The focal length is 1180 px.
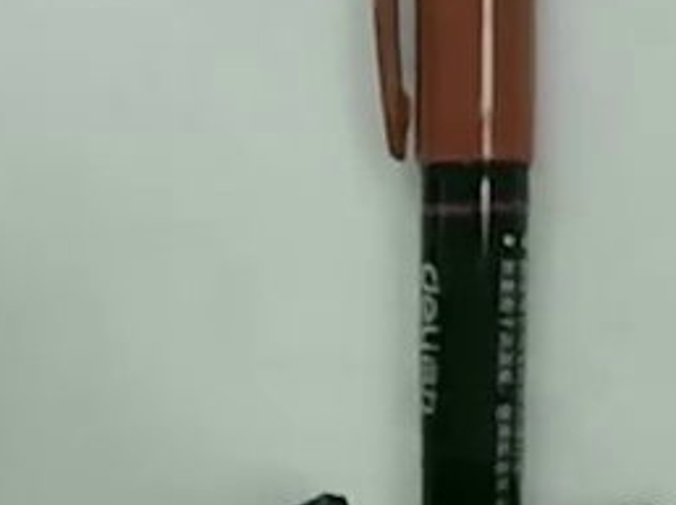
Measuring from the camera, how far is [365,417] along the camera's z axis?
14.6cm

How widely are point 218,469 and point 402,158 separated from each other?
0.05 metres

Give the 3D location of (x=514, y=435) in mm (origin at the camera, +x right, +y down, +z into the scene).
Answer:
(21, 21, 136)

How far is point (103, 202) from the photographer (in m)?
0.15

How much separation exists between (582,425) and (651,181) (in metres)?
0.03

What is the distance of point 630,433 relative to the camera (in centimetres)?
13.7

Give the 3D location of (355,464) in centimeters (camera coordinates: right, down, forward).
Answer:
(0.2, 2.7, 14.6)

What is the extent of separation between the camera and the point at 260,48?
14.8 cm

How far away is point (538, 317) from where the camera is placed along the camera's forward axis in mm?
141

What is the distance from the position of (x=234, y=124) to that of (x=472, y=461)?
0.05 m

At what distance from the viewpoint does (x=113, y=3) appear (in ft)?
0.50

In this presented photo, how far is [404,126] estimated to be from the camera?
14.3cm

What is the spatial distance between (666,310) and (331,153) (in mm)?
45

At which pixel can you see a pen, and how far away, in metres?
(475,108), 0.132 metres

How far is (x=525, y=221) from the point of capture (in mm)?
136
